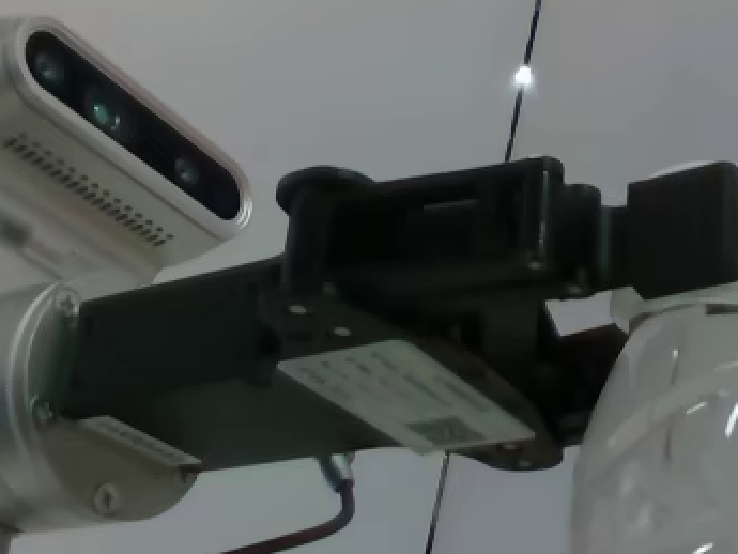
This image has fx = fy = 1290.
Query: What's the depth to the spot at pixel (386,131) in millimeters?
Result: approx. 880 mm
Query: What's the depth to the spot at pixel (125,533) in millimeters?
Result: approx. 803 mm
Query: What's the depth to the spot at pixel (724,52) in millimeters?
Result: approx. 745 mm
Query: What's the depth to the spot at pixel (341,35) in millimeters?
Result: approx. 867 mm
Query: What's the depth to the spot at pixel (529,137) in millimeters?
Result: approx. 903 mm
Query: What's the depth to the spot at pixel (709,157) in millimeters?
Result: approx. 734 mm
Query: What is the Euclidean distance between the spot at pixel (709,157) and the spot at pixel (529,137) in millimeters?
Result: approx. 190 mm
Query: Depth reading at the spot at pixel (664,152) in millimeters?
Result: approx. 771 mm
